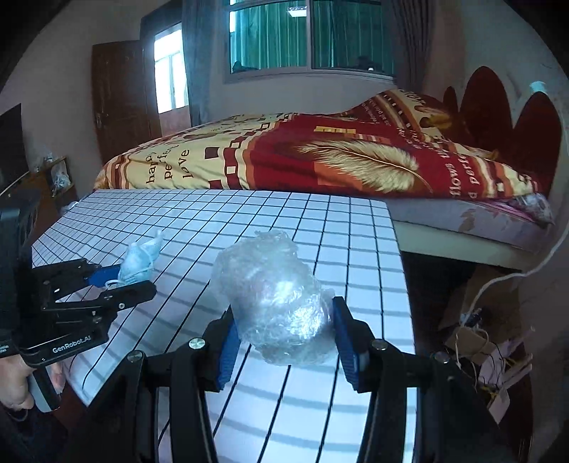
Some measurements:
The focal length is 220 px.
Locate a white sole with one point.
No white sole in view.
